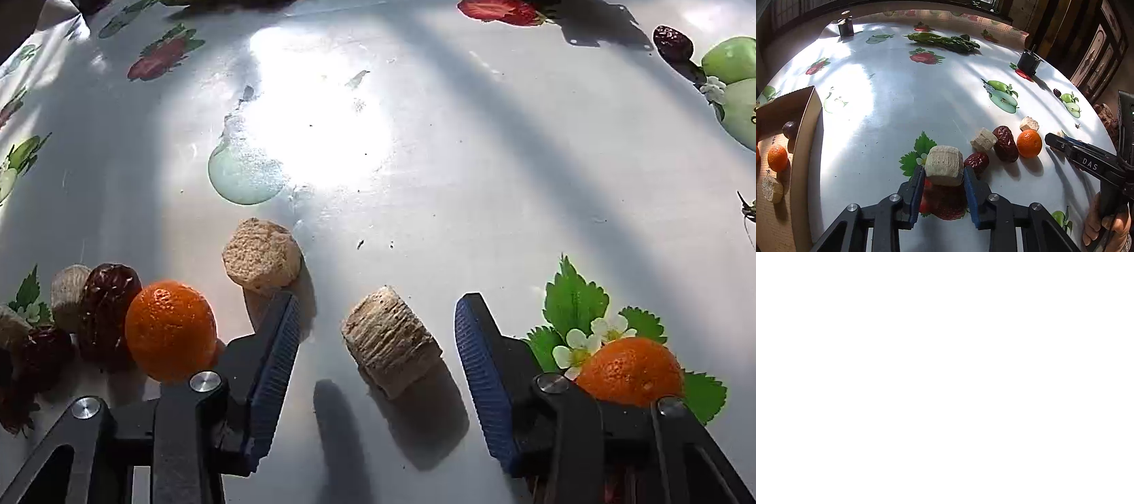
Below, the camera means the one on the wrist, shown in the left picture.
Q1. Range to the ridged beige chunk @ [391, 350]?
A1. The camera is 10.5 cm from the ridged beige chunk @ [391, 350].

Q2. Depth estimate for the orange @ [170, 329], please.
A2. 11.6 cm.

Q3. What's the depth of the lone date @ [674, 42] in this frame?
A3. Estimated at 18.1 cm.

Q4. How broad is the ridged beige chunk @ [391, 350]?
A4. Maybe 2.1 cm.

